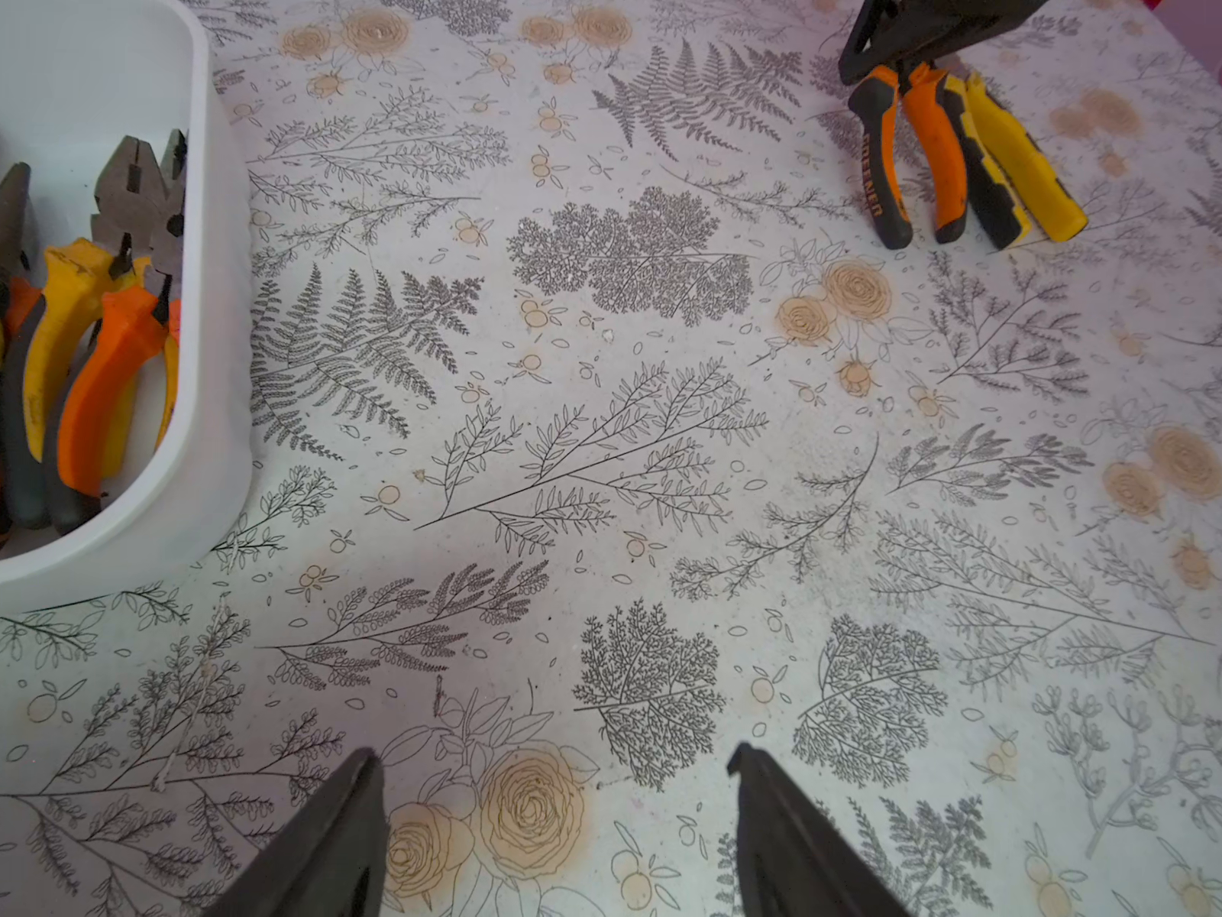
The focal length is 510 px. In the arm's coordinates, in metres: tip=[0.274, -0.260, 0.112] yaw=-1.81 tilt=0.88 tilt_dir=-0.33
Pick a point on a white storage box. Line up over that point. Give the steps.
White storage box: pixel (75, 74)
Going straight down, the gripper lands at: (546, 737)
Gap right in the picture ~ -0.221 m
Gap up in the picture ~ 0.262 m
Picture right, in the arm's axes = (cos(yaw), sin(yaw)) = (cos(-1.81), sin(-1.81)) = (-0.237, -0.972)
Picture up, in the arm's axes = (-sin(yaw), cos(yaw)) = (0.972, -0.237)
Move = gap right * picture right + gap up * picture up = -0.221 * (-0.237, -0.972) + 0.262 * (0.972, -0.237) = (0.307, 0.153) m
Target = tip + move = (0.274, -0.260) + (0.307, 0.153) = (0.581, -0.107) m
Length of the move = sqrt(0.307**2 + 0.153**2) = 0.343 m
Lined up to begin with (within 0.02 m)? 0.343 >= 0.02, so no
